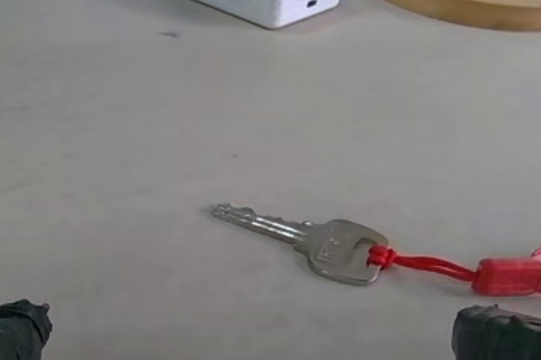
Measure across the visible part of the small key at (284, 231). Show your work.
Real size ≈ 4.8 cm
Endpoints: (212, 207), (367, 259)
Size in pixels = √((367 - 212)² + (259 - 207)²) = 163 px
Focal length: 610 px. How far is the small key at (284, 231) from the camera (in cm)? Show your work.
Depth = focal length × real size / size in pixels = 610 × 4.8 / 163 = 18.0 cm
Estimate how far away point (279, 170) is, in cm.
20.5
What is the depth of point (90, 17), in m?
0.294
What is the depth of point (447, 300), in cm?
16.2
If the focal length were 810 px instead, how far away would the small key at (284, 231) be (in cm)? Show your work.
Depth = focal length × real size / size in pixels = 810 × 4.8 / 163 = 23.9 cm
